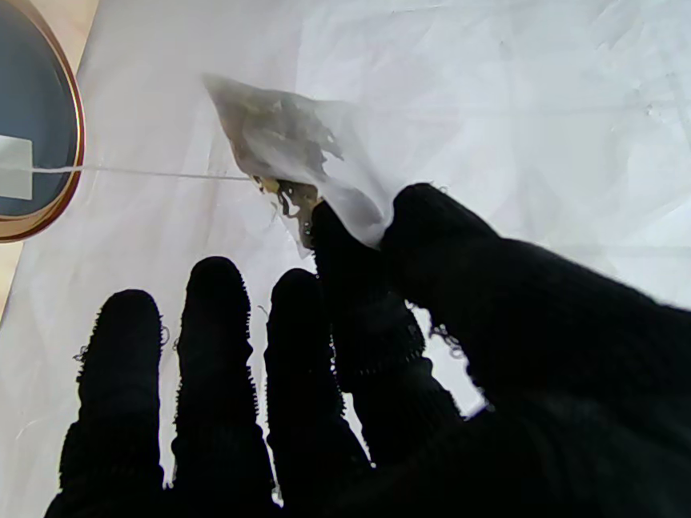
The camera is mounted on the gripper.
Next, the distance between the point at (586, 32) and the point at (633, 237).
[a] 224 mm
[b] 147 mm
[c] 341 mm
[a]
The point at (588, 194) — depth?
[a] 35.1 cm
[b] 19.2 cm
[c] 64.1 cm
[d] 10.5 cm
[a]
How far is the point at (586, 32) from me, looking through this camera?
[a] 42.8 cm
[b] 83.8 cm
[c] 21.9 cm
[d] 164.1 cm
[a]
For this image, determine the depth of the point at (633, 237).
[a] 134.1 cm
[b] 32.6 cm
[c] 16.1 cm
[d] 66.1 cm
[b]
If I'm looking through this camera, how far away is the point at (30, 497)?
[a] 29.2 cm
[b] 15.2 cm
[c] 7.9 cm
[a]
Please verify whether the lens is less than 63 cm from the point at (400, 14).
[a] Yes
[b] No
[a]
